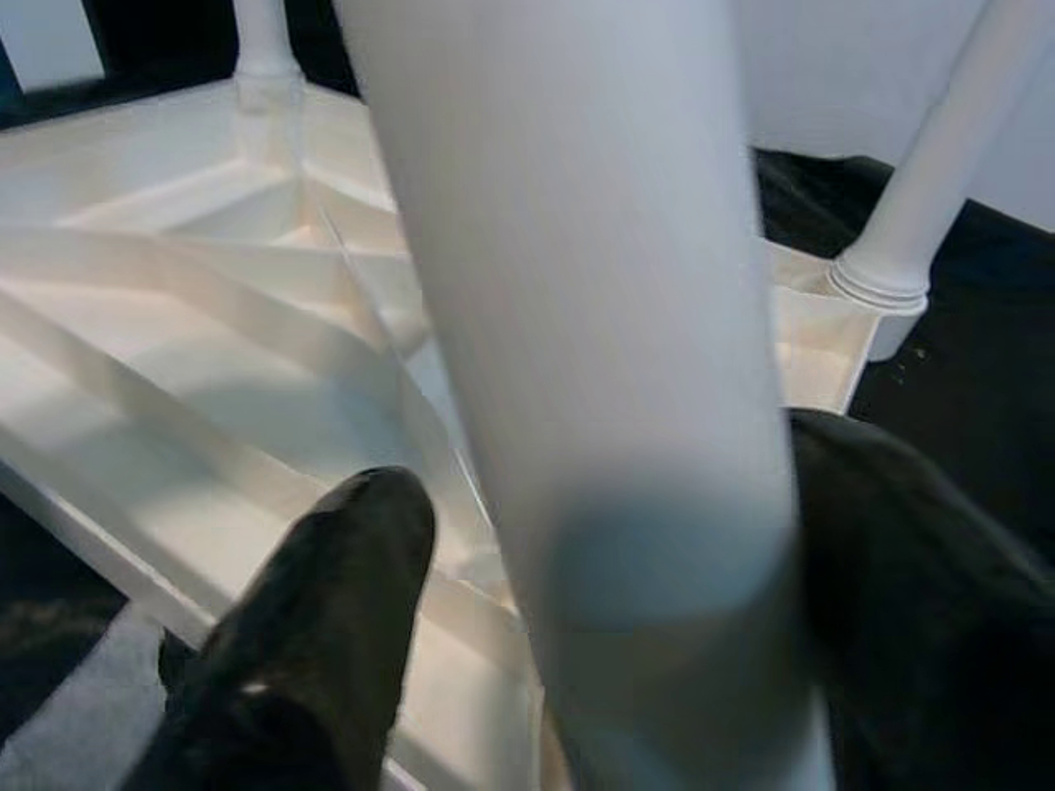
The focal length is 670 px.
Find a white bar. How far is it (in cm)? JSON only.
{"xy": [562, 139], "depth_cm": 6.0}
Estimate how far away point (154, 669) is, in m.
0.188
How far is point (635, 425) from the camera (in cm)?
6.4
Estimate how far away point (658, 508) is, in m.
0.066
